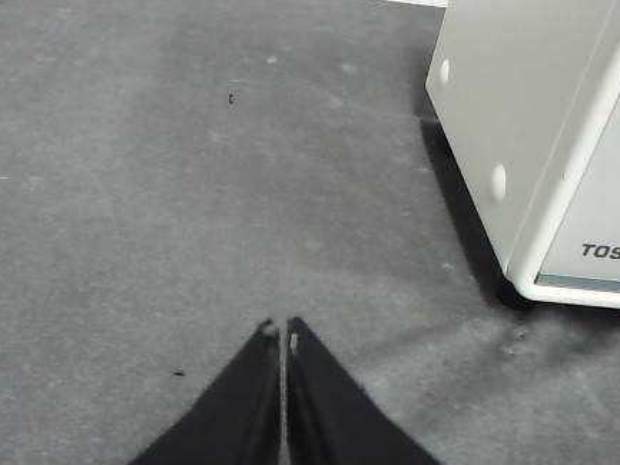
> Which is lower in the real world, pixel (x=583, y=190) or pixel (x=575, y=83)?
pixel (x=583, y=190)
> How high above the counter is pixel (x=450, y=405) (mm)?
0
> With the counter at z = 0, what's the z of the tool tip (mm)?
119
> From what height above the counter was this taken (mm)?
210
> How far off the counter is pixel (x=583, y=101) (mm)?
118
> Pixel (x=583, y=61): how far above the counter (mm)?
129
